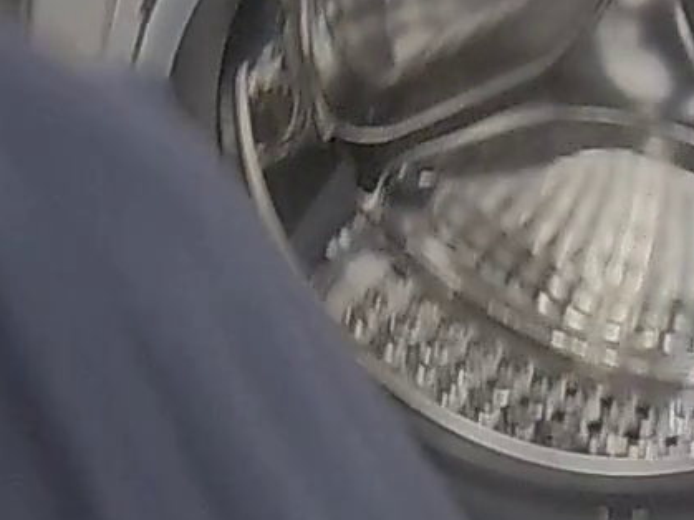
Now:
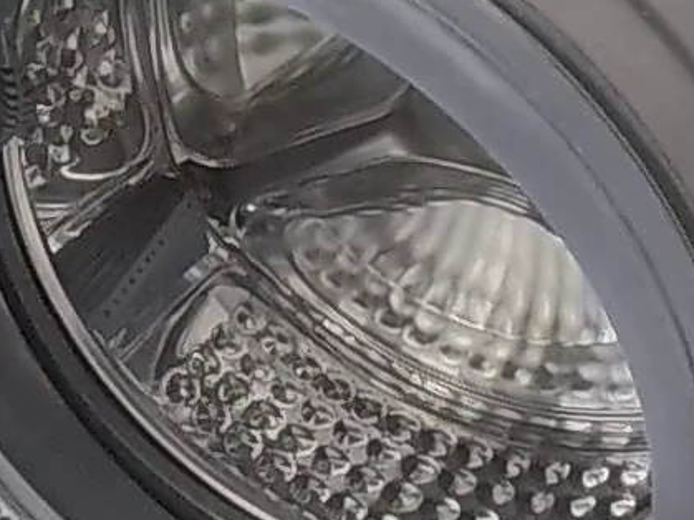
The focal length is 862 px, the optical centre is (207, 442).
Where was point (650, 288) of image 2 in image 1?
out of view
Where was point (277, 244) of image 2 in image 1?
[421, 209]
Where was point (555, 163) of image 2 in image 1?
out of view
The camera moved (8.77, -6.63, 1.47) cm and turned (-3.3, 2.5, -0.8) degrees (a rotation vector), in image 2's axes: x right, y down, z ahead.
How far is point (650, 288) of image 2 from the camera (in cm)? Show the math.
Match in image 1: out of view, so can't triangulate
Depth by eye ≈ 15.5 cm
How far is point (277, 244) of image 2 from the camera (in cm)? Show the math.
Match in image 1: (421, 209)
Lens distortion: too large to triangulate
Depth by eye ≈ 62.5 cm
